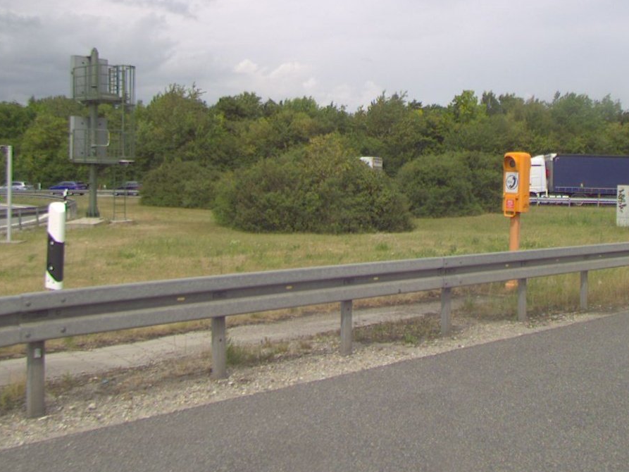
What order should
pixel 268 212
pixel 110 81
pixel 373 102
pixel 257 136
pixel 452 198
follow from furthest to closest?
1. pixel 257 136
2. pixel 373 102
3. pixel 452 198
4. pixel 110 81
5. pixel 268 212

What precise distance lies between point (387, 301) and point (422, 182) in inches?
1172

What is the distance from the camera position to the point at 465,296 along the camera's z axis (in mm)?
9296

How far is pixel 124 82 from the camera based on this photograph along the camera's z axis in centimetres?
2686

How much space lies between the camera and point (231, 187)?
26.8m

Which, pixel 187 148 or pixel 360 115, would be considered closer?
pixel 360 115

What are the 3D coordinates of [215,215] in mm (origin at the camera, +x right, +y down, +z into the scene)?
(-4031, -818, 28875)

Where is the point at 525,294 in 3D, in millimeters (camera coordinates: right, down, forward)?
(2669, 707, 8827)

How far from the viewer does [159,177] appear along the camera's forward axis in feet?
173

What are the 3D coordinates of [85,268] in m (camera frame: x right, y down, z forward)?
(-3.93, 0.53, 12.23)

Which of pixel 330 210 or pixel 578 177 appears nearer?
pixel 330 210

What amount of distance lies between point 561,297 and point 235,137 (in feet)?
224

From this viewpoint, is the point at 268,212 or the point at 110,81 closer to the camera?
the point at 268,212

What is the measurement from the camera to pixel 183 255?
1500 cm

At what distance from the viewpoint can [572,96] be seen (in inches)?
3052

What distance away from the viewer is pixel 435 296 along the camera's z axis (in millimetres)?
9492

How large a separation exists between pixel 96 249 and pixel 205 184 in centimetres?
3371

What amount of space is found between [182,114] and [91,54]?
168 ft

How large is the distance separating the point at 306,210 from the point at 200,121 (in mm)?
57214

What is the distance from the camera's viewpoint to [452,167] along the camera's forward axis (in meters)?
38.2

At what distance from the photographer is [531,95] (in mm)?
67315

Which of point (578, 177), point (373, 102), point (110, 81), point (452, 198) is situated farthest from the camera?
point (373, 102)

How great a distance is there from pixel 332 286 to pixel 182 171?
156ft
